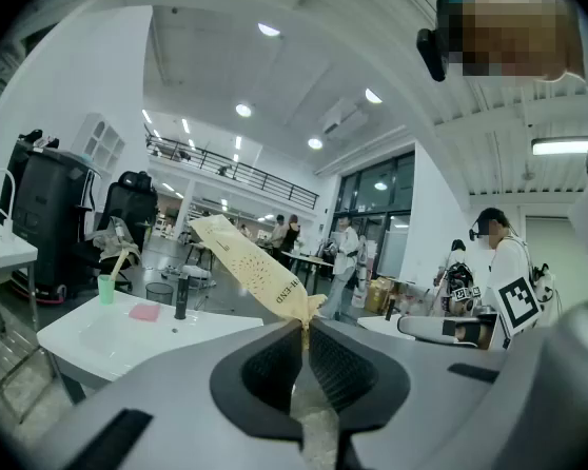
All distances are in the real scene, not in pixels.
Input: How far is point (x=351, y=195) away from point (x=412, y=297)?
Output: 442 cm
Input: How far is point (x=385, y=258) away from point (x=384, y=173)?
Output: 295 cm
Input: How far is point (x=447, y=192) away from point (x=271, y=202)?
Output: 574 cm
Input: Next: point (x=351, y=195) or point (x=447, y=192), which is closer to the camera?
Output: Point (x=447, y=192)
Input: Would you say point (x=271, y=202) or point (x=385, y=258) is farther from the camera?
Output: Point (x=271, y=202)
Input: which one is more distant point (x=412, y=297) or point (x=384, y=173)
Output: Point (x=384, y=173)
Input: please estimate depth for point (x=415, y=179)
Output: 332 cm
